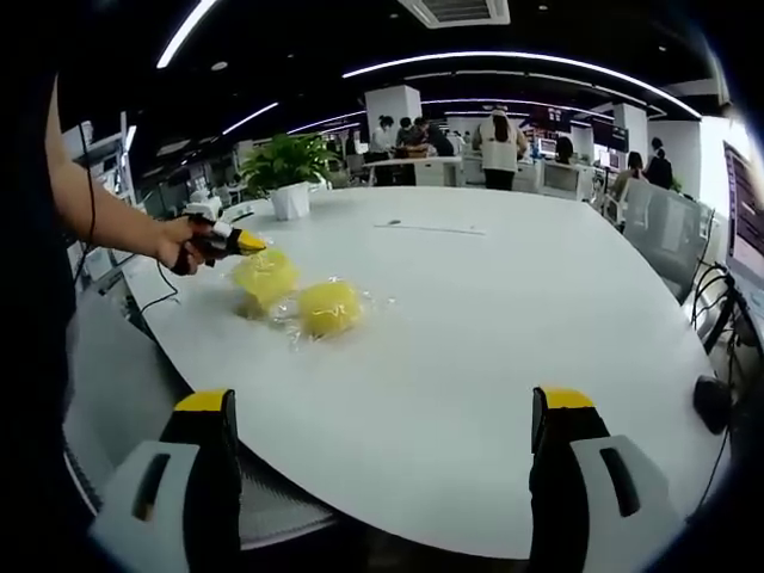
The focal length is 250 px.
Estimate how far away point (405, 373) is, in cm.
24.6
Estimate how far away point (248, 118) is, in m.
4.369
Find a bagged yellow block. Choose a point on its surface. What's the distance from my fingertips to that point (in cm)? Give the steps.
Where the fingertips would meet: at (405, 384), depth ≈ 12.8 cm
Bagged yellow block: at (327, 305), depth ≈ 30.2 cm
Forward = object depth - fingertip depth = 30.2 - 12.8 = 17.4 cm
Right of the fingertips ≈ -8.1 cm
Down from the fingertips ≈ -2.8 cm
Total distance = sqrt(forward^2 + right^2 + down^2) = sqrt(17.4^2 + (-8.1)^2 + (-2.8)^2) = 19.4 cm
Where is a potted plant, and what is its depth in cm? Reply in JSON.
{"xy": [279, 170], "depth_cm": 73.2}
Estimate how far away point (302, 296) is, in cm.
32.7
